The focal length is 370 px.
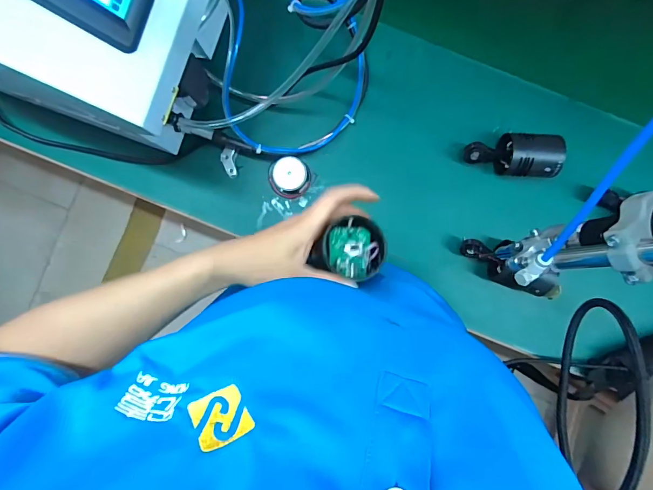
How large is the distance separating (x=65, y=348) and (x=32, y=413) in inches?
5.29

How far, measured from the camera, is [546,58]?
2.157 feet

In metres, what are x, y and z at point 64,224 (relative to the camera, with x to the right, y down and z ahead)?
(-0.911, -0.072, 1.280)

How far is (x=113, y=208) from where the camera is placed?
54.76 inches

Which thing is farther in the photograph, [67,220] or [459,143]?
[67,220]

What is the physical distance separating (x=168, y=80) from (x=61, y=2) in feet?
0.283

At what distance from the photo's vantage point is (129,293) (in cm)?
30.1

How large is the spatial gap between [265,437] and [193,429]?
0.101 ft

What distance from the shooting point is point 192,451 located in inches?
5.83

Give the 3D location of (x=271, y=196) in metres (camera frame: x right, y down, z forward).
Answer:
(-0.076, -0.067, 0.508)

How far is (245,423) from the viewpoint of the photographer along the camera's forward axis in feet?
0.524

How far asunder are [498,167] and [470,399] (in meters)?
0.394

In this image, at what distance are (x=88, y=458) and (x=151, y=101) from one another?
27.6 centimetres

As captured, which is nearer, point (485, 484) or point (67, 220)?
point (485, 484)

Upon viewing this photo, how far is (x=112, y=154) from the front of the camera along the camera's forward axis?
504mm

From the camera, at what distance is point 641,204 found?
195 mm

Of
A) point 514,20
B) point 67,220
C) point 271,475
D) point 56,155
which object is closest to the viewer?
point 271,475

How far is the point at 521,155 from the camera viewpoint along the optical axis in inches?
17.86

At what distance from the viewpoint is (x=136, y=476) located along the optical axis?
0.466ft

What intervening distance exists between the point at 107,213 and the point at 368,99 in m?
1.241

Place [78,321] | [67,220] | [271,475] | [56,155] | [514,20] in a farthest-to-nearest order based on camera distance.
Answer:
[67,220] > [514,20] > [56,155] > [78,321] > [271,475]

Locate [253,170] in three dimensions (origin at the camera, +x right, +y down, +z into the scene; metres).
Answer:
(-0.100, -0.103, 0.506)

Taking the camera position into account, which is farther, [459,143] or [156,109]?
[459,143]
